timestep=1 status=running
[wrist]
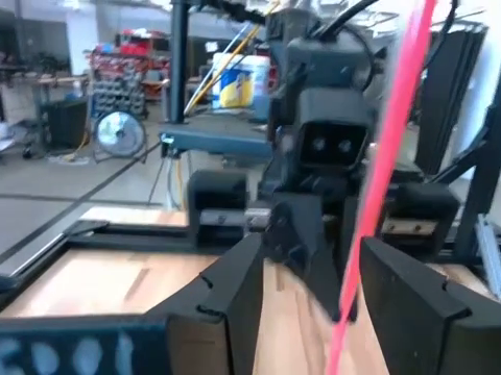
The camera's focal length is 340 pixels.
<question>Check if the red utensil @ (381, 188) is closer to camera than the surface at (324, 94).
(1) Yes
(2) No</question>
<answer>(1)</answer>
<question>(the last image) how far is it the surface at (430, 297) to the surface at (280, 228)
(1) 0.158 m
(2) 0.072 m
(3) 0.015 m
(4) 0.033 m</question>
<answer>(1)</answer>
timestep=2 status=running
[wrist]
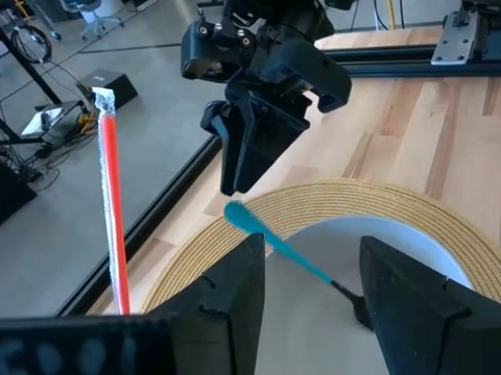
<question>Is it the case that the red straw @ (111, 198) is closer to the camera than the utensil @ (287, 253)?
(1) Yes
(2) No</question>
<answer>(1)</answer>
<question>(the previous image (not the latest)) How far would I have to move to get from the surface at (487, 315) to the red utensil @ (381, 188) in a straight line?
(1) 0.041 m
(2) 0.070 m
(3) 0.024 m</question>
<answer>(2)</answer>
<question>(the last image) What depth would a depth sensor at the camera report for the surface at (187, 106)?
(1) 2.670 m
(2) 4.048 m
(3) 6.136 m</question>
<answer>(1)</answer>
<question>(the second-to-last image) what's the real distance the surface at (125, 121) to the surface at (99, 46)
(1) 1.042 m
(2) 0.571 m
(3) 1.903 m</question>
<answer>(1)</answer>
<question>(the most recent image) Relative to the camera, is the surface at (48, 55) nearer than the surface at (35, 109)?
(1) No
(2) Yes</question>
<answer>(2)</answer>
